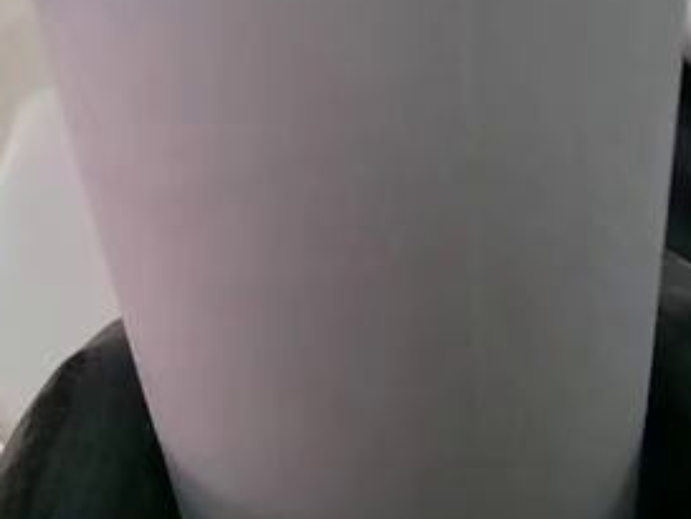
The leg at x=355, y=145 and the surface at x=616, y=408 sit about 0.9 in from each other.
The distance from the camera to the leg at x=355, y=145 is 2.0 in.
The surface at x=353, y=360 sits 2.2 in from the camera.
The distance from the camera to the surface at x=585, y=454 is 2.4 in.
